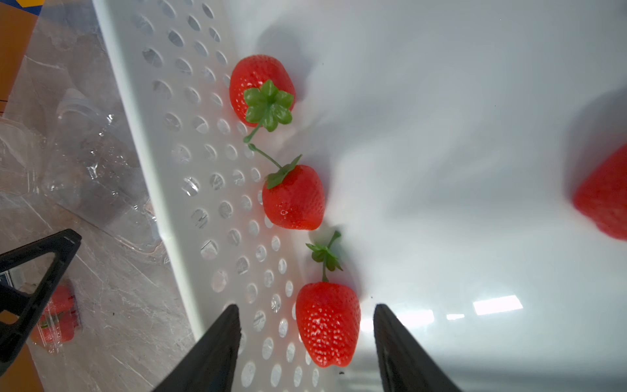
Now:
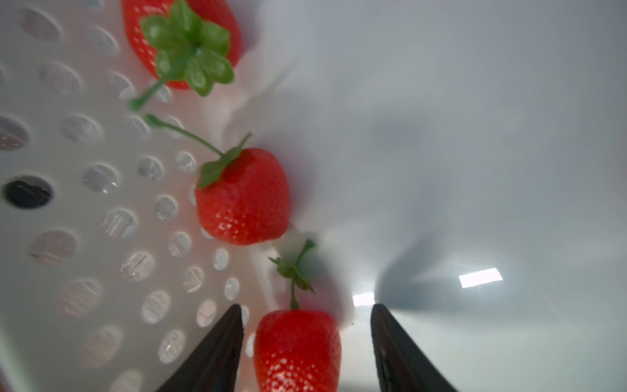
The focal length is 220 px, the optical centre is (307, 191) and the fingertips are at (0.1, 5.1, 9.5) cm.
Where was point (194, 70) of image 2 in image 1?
[268, 116]
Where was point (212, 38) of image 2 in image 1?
[282, 98]
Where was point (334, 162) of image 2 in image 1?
[357, 174]
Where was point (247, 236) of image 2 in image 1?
[296, 223]
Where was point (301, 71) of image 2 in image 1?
[335, 111]
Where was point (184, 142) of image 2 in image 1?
[253, 161]
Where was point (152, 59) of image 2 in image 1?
[244, 111]
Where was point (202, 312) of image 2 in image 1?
[266, 276]
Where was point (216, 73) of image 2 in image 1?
[281, 118]
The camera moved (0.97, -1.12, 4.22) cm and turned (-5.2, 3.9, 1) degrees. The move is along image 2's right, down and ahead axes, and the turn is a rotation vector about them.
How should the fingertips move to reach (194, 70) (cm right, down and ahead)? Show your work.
In image 1: (268, 116)
Lens distortion: small
Without the rotation = (268, 116) rotated by (5.2, -3.9, -1) degrees = (249, 92)
Parallax in x = 249 - 194 = 55 px
Pixels from centre = 249 - 307 = -58 px
Depth = (focal length * move right - pixels from centre * move ahead) / parallax = (220 * 0.97 - (-58) * 4.22) / 55 = (213.4 - (-244.76)) / 55 = 458.16 / 55 = 8.3 cm
Right of the camera ≈ -4.3 cm
Down from the camera ≈ -4.3 cm
From the fingertips = (right, down, depth) - fingertips = (-4.3, -4.3, 8.3) - (0.1, 5.1, 9.5) = (-4.4, -9.4, -1.2) cm
Between the fingers? no
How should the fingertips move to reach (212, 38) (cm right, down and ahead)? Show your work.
In image 1: (282, 98)
Lens distortion: small
Without the rotation = (282, 98) rotated by (5.2, -3.9, -1) degrees = (263, 73)
Parallax in x = 263 - 212 = 51 px
Pixels from centre = 263 - 307 = -44 px
Depth = (focal length * move right - pixels from centre * move ahead) / parallax = (220 * 0.97 - (-44) * 4.22) / 51 = (213.4 - (-185.68)) / 51 = 399.08 / 51 = 7.8 cm
Right of the camera ≈ -3.4 cm
Down from the camera ≈ -5.1 cm
From the fingertips = (right, down, depth) - fingertips = (-3.4, -5.1, 7.8) - (0.1, 5.1, 9.5) = (-3.5, -10.2, -1.7) cm
Between the fingers? no
